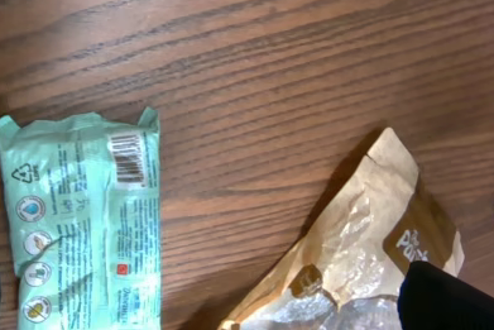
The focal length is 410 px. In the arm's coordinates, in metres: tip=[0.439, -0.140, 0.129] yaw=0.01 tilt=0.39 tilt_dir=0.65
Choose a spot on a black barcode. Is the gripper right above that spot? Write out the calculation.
Black barcode: pixel (125, 142)
Going straight down, the gripper lands at: (114, 155)
Error right in the image ≈ 0.006 m
Error up in the image ≈ 0.005 m
Image right, in the arm's axes = (cos(yaw), sin(yaw)) = (cos(0.01), sin(0.01)) = (1.000, 0.010)
Image up, in the arm's axes = (-sin(yaw), cos(yaw)) = (-0.010, 1.000)
Move = error right × image right + error up × image up = 0.006 × (1.000, 0.010) + 0.005 × (-0.010, 1.000) = (0.006, 0.005) m
New position = tip + move = (0.439, -0.140) + (0.006, 0.005) = (0.445, -0.135) m
Distance to move = √(0.006² + 0.005²) = 0.008 m
Lined up (within 0.02 m)? 0.008 < 0.02, so yes
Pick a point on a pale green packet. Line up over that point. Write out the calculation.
Pale green packet: pixel (80, 165)
Going straight down, the gripper lands at: (114, 155)
Error right in the image ≈ -0.016 m
Error up in the image ≈ -0.004 m
Image right, in the arm's axes = (cos(yaw), sin(yaw)) = (cos(0.01), sin(0.01)) = (1.000, 0.010)
Image up, in the arm's axes = (-sin(yaw), cos(yaw)) = (-0.010, 1.000)
Move = error right × image right + error up × image up = -0.016 × (1.000, 0.010) + (-0.004) × (-0.010, 1.000) = (-0.016, -0.004) m
New position = tip + move = (0.439, -0.140) + (-0.016, -0.004) = (0.423, -0.144) m
Distance to move = √((-0.016)² + (-0.004)²) = 0.016 m
Lined up before the move (within 0.02 m)? 0.016 < 0.02, so yes
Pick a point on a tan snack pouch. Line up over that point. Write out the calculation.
Tan snack pouch: pixel (383, 228)
Going straight down, the gripper lands at: (114, 155)
Error right in the image ≈ 0.165 m
Error up in the image ≈ -0.058 m
Image right, in the arm's axes = (cos(yaw), sin(yaw)) = (cos(0.01), sin(0.01)) = (1.000, 0.010)
Image up, in the arm's axes = (-sin(yaw), cos(yaw)) = (-0.010, 1.000)
Move = error right × image right + error up × image up = 0.165 × (1.000, 0.010) + (-0.058) × (-0.010, 1.000) = (0.166, -0.056) m
New position = tip + move = (0.439, -0.140) + (0.166, -0.056) = (0.605, -0.196) m
Distance to move = √(0.166² + (-0.056)²) = 0.175 m
Lined up before the move (within 0.02 m)? 0.175 ≥ 0.02, so no
